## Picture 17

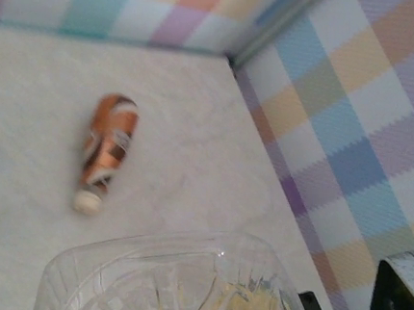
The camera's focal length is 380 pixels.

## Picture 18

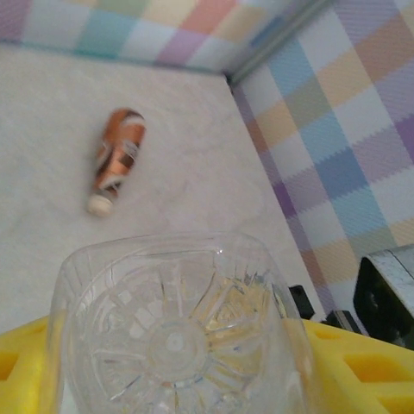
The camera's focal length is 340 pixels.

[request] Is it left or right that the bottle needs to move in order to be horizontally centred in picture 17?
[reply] right
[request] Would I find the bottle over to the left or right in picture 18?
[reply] left
